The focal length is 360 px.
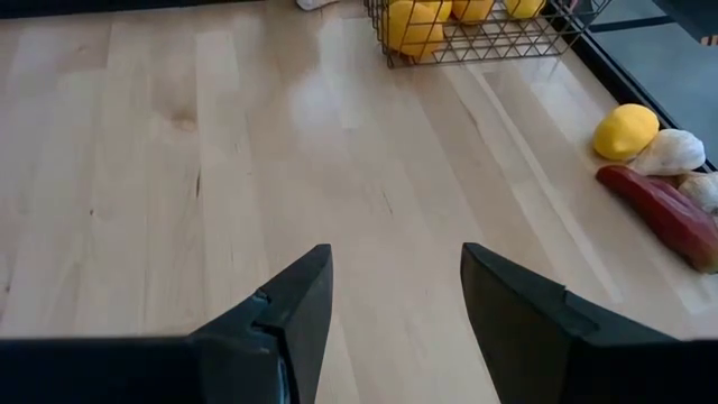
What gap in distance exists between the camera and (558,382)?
0.061 m

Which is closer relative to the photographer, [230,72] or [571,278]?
[571,278]

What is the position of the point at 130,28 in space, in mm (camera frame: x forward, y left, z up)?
(436, 276, 209)

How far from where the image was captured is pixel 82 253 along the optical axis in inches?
11.33

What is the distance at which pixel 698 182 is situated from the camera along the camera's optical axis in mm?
330

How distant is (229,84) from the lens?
399 mm

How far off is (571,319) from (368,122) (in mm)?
339

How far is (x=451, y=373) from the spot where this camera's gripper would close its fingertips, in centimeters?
19.4

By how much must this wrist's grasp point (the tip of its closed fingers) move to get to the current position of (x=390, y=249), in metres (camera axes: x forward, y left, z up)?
(0.200, -0.017, -0.023)

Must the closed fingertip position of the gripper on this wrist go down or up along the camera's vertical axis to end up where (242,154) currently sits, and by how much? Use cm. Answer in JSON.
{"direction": "up", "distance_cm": 6.3}

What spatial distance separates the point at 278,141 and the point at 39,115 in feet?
0.782

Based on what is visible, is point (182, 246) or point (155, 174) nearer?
point (182, 246)

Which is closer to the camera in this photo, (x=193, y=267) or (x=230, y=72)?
(x=193, y=267)

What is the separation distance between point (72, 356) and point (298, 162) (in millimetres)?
320

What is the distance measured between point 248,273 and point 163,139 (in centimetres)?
16.8

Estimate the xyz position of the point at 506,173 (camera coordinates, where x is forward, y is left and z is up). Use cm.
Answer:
(36.2, -14.9, 2.7)

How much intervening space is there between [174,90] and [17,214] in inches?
7.07

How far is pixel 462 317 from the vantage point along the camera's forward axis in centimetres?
28.4

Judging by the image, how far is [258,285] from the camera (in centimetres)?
28.5

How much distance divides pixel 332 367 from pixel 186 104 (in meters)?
0.297

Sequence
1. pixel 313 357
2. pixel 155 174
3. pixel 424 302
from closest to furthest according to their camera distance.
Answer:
pixel 313 357 → pixel 424 302 → pixel 155 174

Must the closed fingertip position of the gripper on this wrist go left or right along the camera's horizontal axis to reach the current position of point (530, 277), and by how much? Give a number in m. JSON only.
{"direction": "right", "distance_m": 0.028}

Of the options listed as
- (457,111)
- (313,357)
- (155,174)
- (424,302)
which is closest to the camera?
(313,357)

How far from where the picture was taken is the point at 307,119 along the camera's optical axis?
37.9 cm

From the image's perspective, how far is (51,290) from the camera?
271 mm

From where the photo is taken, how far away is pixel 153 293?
27.5 centimetres

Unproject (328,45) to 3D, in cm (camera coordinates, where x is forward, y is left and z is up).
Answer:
(44.6, 3.7, 19.1)
